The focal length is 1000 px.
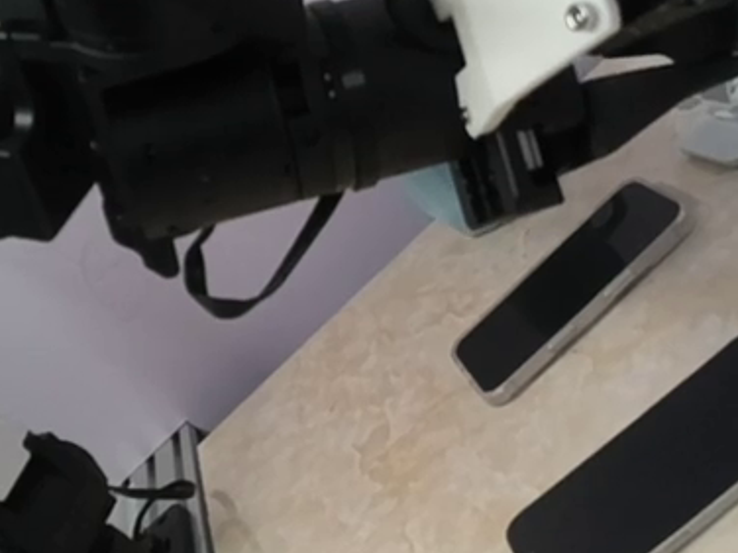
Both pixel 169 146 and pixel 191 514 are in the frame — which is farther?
pixel 191 514

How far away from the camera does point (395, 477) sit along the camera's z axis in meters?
0.552

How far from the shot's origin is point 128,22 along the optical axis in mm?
245

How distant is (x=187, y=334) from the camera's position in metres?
0.796

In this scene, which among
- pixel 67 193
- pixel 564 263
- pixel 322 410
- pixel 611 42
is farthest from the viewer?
pixel 322 410

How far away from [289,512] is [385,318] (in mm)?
160

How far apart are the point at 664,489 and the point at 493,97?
0.672ft

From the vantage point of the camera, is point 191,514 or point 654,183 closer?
point 654,183

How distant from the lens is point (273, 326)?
811 millimetres

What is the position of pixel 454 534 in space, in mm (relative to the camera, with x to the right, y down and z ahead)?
(42, 127, 482)

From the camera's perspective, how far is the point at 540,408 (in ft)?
1.655

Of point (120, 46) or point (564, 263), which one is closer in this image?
point (120, 46)

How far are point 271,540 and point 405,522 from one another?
11.4 cm

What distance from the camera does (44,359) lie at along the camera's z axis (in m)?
0.773

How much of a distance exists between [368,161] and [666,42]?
0.332 feet

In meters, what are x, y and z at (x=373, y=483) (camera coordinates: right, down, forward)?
(0.003, 0.118, 0.562)

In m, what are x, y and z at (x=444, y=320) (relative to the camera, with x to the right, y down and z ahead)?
(0.048, 0.028, 0.640)

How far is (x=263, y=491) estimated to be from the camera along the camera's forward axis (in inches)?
25.33

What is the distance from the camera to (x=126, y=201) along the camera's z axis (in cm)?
28.1

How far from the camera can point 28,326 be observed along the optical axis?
0.759 meters

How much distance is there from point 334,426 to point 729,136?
0.989 feet

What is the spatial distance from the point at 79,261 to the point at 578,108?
547mm

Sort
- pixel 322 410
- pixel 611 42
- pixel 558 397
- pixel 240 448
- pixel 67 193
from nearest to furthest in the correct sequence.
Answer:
pixel 611 42 → pixel 67 193 → pixel 558 397 → pixel 322 410 → pixel 240 448
